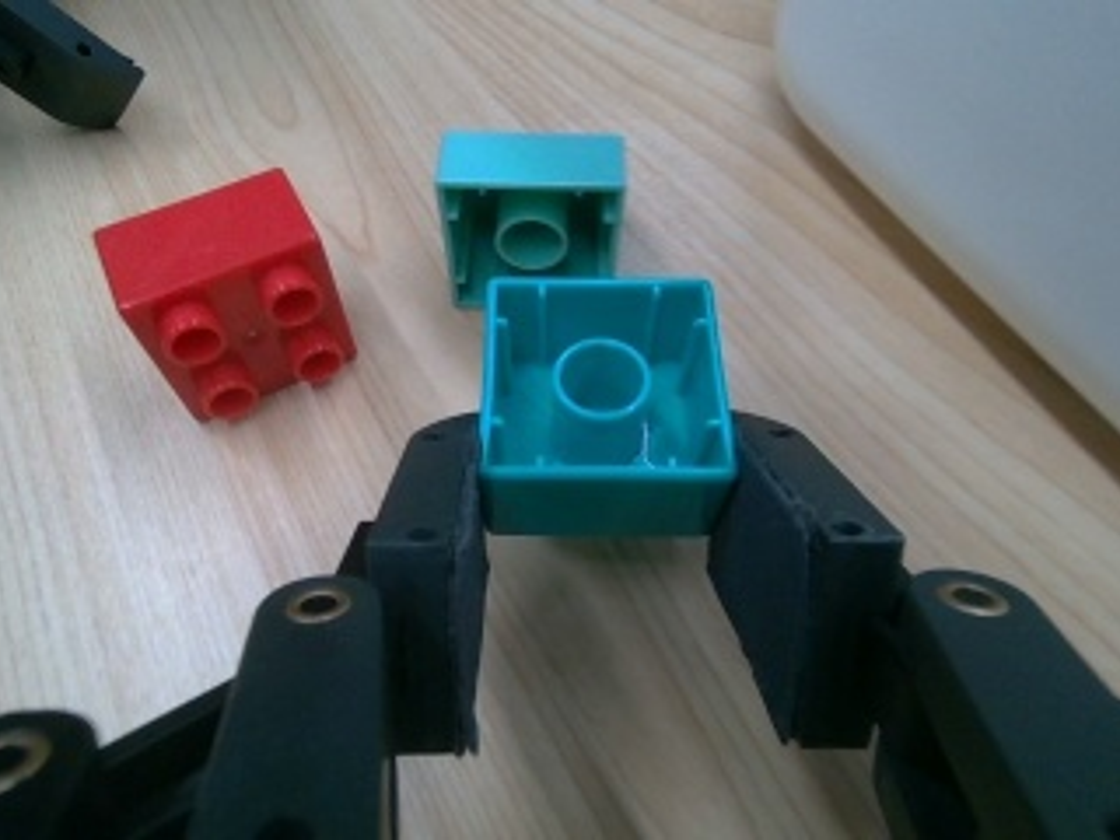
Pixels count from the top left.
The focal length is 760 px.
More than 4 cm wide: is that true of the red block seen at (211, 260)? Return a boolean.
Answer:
false
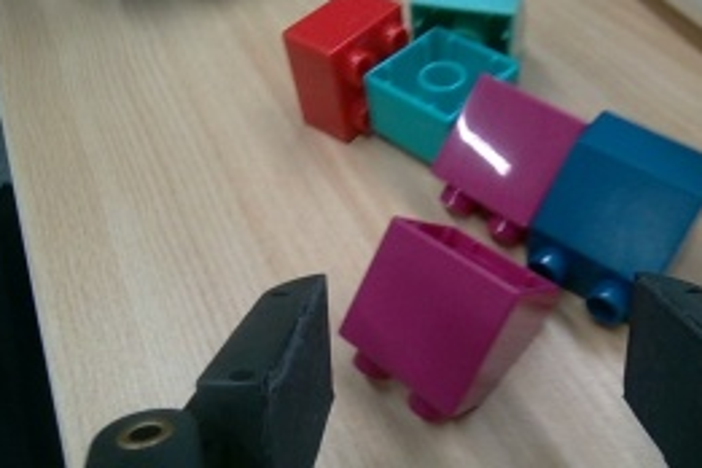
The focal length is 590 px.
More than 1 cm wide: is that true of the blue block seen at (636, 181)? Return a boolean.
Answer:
true
